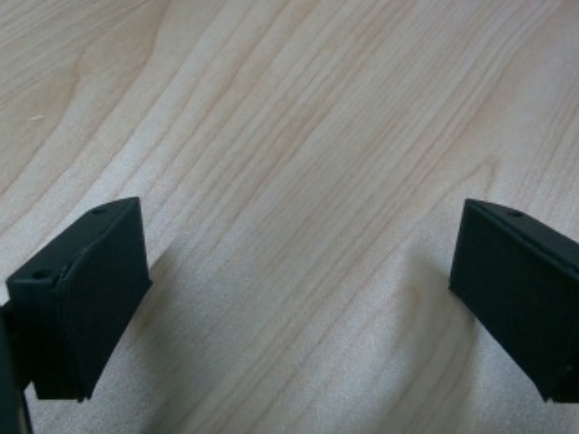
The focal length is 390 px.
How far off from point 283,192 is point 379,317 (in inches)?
1.68

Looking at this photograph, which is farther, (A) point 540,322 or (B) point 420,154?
(B) point 420,154

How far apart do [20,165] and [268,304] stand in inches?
3.38

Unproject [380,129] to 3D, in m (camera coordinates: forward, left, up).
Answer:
(0.125, -0.028, 0.028)

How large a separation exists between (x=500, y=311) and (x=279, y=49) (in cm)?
10.8

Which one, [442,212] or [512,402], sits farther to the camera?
[442,212]

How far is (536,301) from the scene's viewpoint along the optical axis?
0.233 feet

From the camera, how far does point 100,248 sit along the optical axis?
0.069m

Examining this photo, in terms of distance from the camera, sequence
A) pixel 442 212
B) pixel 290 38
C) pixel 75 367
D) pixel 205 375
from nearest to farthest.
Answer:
1. pixel 75 367
2. pixel 205 375
3. pixel 442 212
4. pixel 290 38

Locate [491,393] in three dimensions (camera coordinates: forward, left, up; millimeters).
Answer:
(93, -46, -41)

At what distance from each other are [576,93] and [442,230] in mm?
74

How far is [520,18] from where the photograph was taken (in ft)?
0.496

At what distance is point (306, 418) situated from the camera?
0.088 meters

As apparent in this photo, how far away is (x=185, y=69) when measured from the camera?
0.132 m

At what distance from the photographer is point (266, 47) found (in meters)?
0.138

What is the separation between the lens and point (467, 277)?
0.088 metres

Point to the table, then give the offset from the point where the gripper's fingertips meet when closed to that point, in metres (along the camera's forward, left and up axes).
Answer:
(319, 136), offset (0.009, -0.006, 0.033)

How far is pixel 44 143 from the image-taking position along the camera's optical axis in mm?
117
